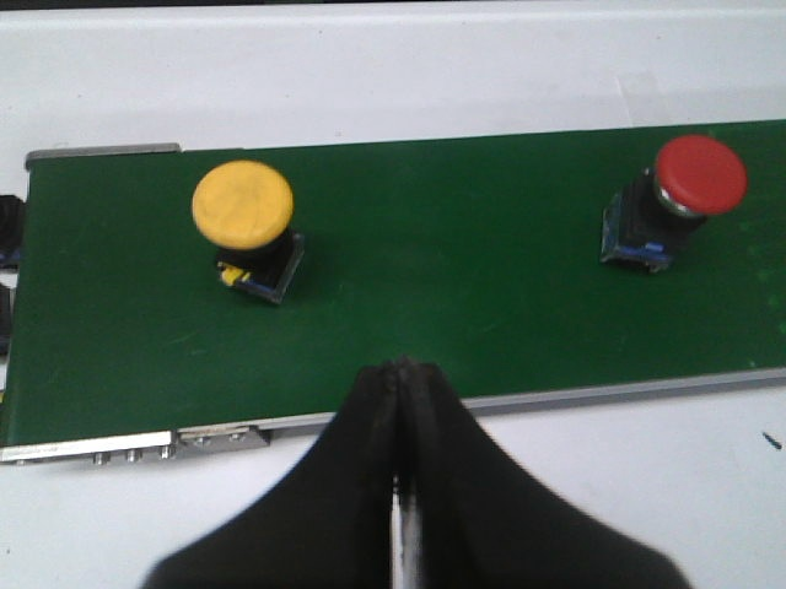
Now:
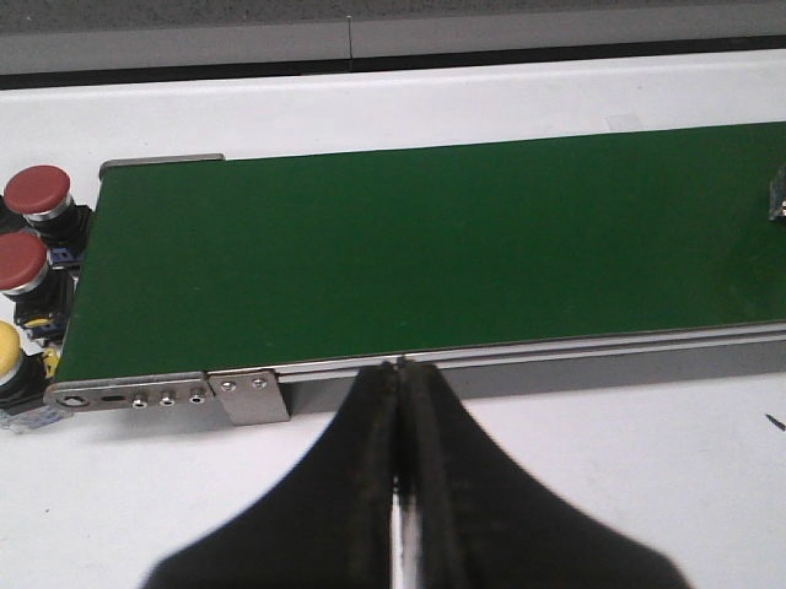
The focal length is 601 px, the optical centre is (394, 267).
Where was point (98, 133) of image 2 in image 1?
[23, 80]
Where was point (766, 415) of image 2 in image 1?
[764, 434]
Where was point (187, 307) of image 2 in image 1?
[148, 348]
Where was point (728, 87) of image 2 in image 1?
[753, 41]
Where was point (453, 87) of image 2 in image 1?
[447, 29]
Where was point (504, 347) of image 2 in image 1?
[509, 396]
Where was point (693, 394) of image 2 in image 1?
[691, 411]
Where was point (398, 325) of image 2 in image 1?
hidden
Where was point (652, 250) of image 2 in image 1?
[672, 277]
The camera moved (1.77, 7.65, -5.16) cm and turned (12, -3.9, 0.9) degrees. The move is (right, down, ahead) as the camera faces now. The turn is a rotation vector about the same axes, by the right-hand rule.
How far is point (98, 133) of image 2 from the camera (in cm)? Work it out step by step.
In image 1: (23, 80)
Lens distortion: small
Without the rotation = (23, 80) rotated by (-12, 3.9, -0.9) degrees = (89, 221)
Parallax in y = 221 - 133 = 88 px
Pixels from centre = 221 - 267 = -46 px
Depth = (focal length · move down - pixels from centre · move ahead) / parallax = (601 · 7.65 - (-46) · (-5.16)) / 88 = (4597.65 - 237.36) / 88 = 4360.29 / 88 = 49.5 cm
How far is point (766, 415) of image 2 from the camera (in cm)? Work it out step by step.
In image 1: (764, 434)
Lens distortion: small
Without the rotation = (764, 434) rotated by (-12, 3.9, -0.9) degrees = (864, 586)
Parallax in y = 586 - 415 = 171 px
Pixels from centre = 586 - 267 = 319 px
Depth = (focal length · move down - pixels from centre · move ahead) / parallax = (601 · 7.65 - 319 · (-5.16)) / 171 = (4597.65 - (-1646.04)) / 171 = 6243.69 / 171 = 36.5 cm
